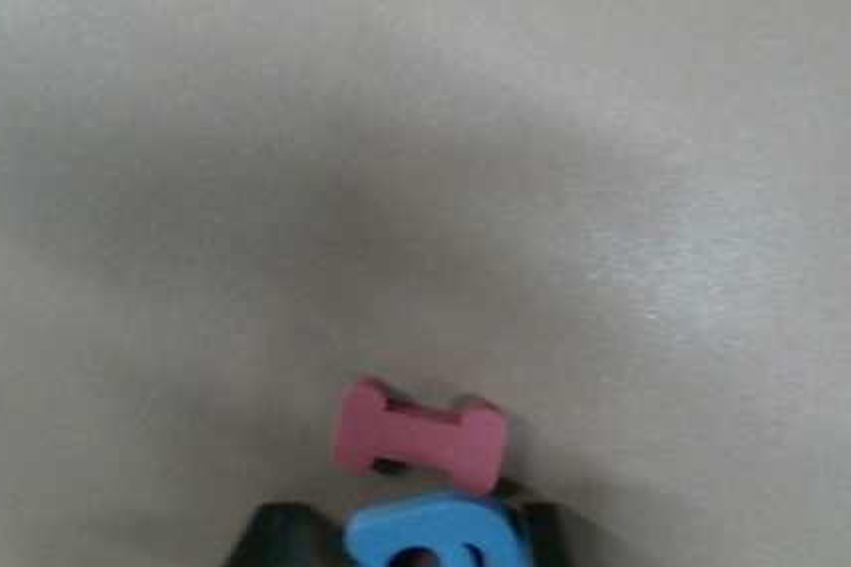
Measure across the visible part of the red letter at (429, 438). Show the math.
Actual size ~ 3.0 cm
Edges: (340, 419), (503, 454)
Size in pixels = sqrt((503 - 340)**2 + (454 - 419)**2) = 167 px
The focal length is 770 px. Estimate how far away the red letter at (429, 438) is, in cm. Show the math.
Depth = focal length * actual size / size in pixels = 770 * 3.0 / 167 = 13.8 cm
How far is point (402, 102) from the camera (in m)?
0.146
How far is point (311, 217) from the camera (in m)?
0.147
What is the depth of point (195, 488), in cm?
15.1
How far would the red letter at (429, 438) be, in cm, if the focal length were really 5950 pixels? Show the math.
Depth = focal length * actual size / size in pixels = 5950 * 3.0 / 167 = 106.9 cm
